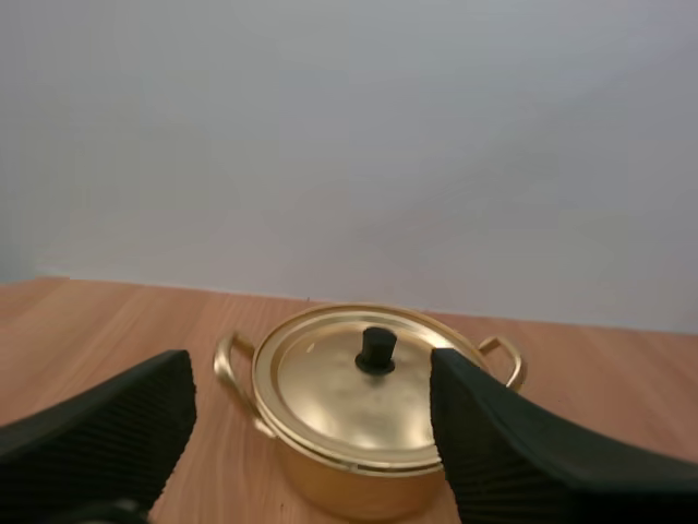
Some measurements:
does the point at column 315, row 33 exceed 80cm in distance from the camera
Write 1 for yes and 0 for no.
0
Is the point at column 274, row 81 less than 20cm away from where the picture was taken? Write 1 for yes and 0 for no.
0
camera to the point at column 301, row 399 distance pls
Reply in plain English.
I'd say 26.8cm.
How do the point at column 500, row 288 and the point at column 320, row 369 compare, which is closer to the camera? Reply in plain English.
I'd say the point at column 320, row 369.
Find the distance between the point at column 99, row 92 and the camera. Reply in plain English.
That's 41.6cm.
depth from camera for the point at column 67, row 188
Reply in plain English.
That's 45.3cm.
